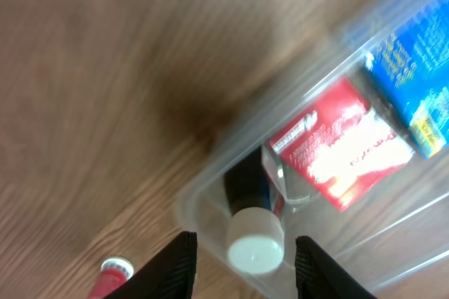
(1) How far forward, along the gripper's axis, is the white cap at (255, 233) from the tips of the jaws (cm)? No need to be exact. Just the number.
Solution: 3
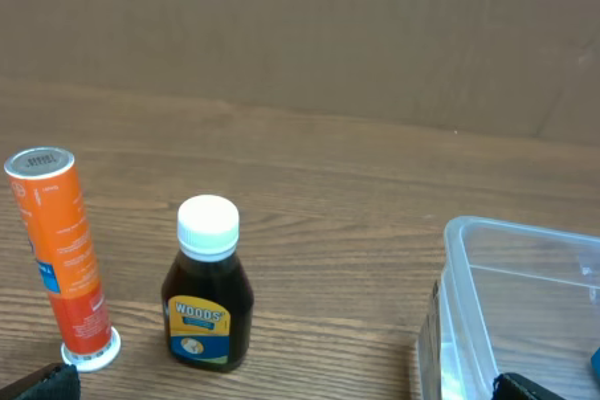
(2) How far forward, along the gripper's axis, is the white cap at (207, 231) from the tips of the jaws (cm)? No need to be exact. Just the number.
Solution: 11
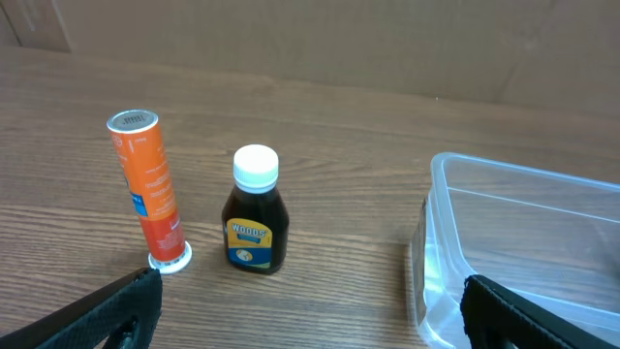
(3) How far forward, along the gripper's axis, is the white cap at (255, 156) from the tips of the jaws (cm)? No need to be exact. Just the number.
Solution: 12
